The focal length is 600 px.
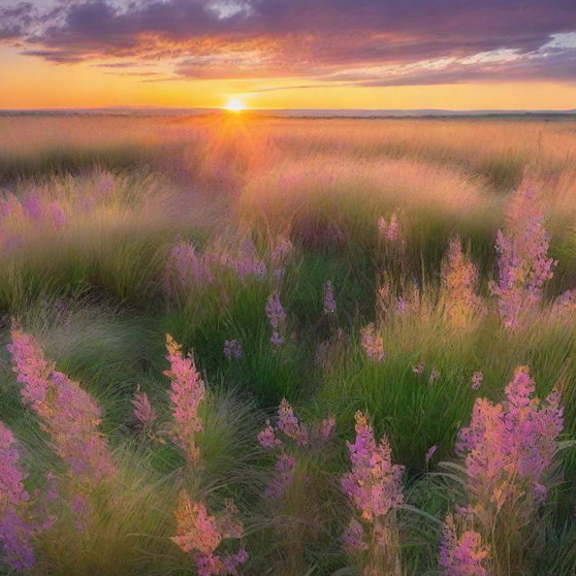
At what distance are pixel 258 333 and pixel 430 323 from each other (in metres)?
0.97

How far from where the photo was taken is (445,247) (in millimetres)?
4882

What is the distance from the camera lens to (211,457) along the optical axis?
2.25 m

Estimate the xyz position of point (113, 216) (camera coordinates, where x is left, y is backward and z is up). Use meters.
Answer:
(1.44, -4.98, 0.59)

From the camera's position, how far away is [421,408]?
2294mm

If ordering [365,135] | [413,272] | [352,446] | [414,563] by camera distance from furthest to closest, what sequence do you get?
[365,135] > [413,272] > [414,563] > [352,446]

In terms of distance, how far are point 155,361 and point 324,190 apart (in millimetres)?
3376

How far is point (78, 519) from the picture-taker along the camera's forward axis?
5.10ft

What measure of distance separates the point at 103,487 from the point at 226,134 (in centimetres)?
1754

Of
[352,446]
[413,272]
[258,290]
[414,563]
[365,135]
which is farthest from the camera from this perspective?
[365,135]

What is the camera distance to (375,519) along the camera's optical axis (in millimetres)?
1365

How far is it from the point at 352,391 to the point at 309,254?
8.25 feet

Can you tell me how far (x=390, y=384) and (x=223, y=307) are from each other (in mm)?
1217

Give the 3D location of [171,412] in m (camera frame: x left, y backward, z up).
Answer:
(0.49, -2.56, -0.52)

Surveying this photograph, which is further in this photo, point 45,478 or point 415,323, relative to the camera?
point 415,323

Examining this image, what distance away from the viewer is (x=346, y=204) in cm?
569

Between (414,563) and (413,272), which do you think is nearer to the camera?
(414,563)

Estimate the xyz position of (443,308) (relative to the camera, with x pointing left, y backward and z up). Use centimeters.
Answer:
(-80, -312, -10)

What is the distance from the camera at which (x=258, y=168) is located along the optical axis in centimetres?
1024

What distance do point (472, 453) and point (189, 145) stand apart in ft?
47.4

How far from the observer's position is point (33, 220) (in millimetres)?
4832

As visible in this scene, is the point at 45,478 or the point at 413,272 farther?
the point at 413,272

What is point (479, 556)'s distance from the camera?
114cm
